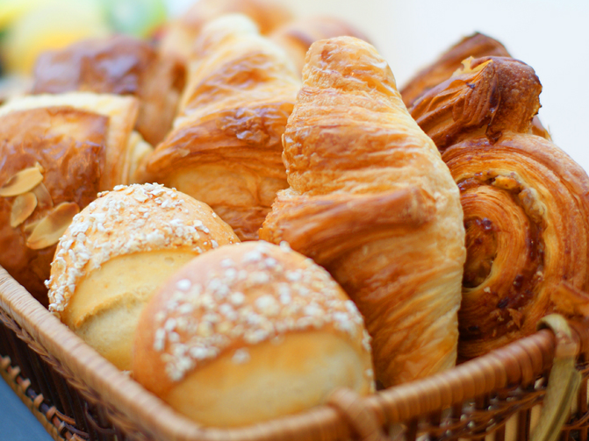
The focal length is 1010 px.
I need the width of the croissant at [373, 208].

6.2 cm

